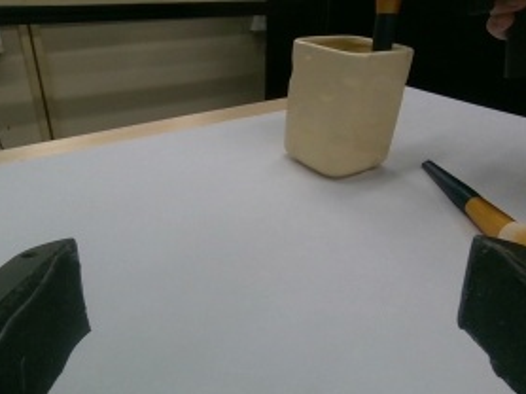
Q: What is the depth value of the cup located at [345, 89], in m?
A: 0.326
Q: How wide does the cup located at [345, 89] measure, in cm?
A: 9.7
